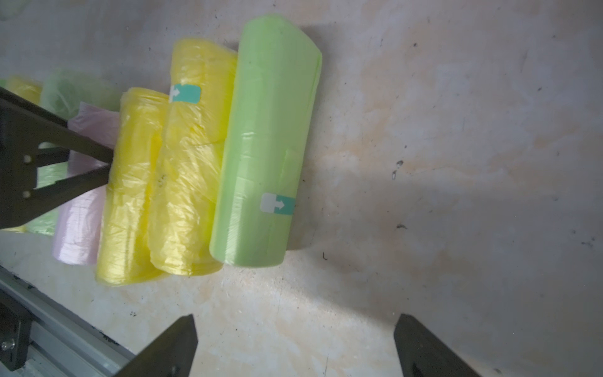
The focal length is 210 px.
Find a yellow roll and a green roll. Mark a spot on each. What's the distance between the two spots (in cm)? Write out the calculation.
Yellow roll: at (204, 63), depth ≈ 12.4 cm
Green roll: at (279, 64), depth ≈ 10.9 cm
Gap in the image plane ≈ 4.7 cm
Depth gap = 12.4 − 10.9 = 1.5 cm
Distance = √(gap in the image plane² + depth gap²) = √(4.7² + 1.5²) = 4.9 cm
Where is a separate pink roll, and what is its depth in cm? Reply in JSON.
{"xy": [95, 122], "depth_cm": 16.5}
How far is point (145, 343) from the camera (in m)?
0.200
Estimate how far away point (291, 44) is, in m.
0.112
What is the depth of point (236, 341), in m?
0.167
